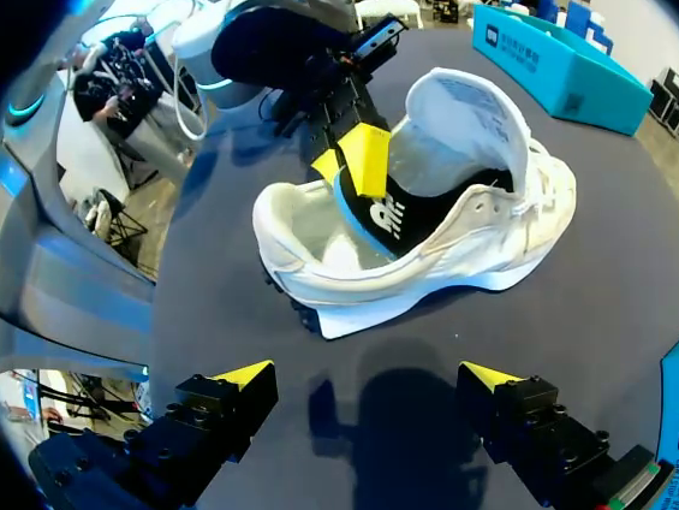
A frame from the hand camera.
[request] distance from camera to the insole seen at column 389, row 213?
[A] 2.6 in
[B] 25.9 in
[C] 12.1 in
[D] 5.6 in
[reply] D
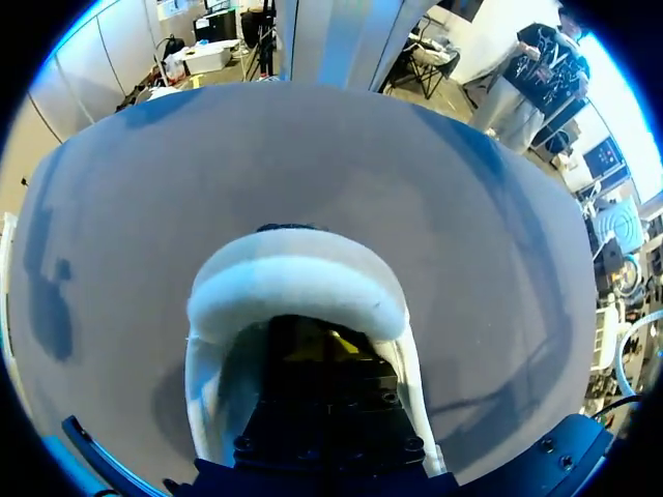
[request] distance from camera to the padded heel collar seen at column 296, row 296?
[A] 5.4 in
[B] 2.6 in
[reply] B
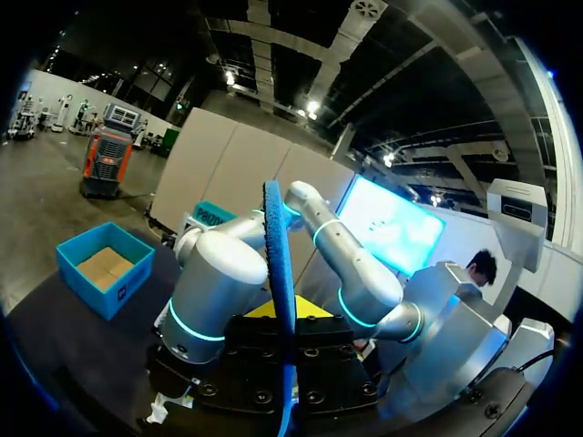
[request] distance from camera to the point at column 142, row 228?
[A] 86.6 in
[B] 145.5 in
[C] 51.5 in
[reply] A
